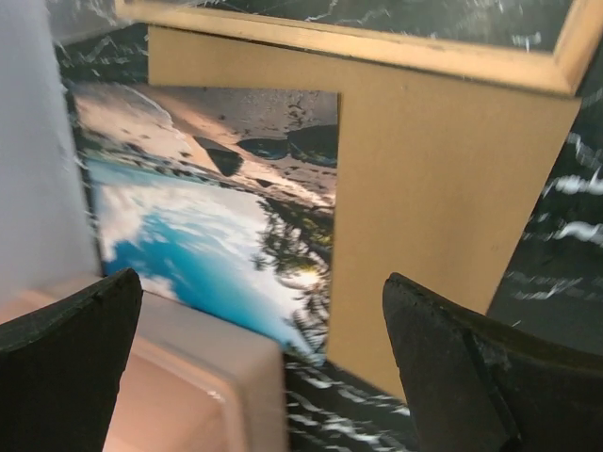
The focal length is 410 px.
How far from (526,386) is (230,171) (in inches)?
15.44

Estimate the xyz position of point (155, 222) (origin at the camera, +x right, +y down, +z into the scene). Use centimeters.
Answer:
(-19.5, -0.4, 52.9)

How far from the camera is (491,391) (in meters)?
0.08

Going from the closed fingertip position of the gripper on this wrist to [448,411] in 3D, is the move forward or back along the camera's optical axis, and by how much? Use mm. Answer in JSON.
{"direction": "back", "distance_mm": 50}

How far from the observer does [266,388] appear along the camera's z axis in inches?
17.92

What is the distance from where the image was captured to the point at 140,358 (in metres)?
0.43

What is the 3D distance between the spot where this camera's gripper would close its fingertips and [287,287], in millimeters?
302

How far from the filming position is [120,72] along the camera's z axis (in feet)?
1.58

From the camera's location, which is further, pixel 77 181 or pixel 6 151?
pixel 77 181

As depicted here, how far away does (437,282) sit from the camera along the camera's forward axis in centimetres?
36.0

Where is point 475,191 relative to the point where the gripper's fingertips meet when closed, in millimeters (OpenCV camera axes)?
(146, -45, 171)

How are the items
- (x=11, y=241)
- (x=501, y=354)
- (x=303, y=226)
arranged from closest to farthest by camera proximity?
1. (x=501, y=354)
2. (x=303, y=226)
3. (x=11, y=241)

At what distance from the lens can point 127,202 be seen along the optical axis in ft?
1.79

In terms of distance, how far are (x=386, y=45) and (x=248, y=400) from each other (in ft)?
1.18

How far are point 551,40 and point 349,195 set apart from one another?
180mm

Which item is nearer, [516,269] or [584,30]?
[584,30]

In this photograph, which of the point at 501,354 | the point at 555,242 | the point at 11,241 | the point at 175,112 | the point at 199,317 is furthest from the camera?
the point at 11,241

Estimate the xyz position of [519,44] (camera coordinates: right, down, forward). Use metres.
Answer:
(0.143, -0.119, 0.280)

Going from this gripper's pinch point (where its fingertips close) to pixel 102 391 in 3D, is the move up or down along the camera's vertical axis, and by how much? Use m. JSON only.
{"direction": "down", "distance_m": 0.028}

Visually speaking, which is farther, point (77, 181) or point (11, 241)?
point (77, 181)

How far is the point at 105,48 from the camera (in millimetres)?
481

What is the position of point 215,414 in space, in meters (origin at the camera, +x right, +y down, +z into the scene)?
(-0.082, 0.180, 0.378)

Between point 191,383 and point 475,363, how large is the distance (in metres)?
0.36

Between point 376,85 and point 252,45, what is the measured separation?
0.12 m

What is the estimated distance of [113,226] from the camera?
1.918 ft

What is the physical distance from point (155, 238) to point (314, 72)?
319 millimetres

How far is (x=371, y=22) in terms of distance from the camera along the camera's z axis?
1.052ft
